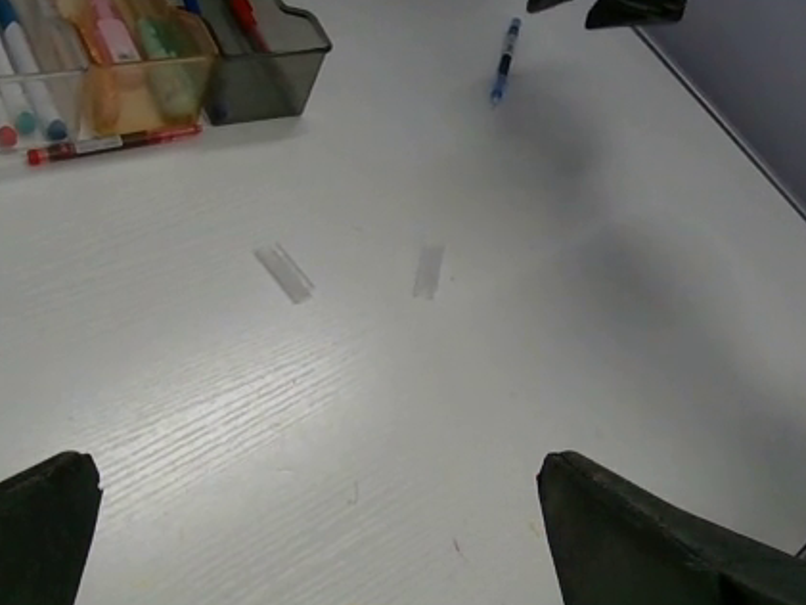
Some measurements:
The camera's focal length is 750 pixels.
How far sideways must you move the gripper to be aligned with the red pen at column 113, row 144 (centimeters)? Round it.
left: 14 centimeters
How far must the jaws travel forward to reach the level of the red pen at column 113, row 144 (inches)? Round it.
14 inches
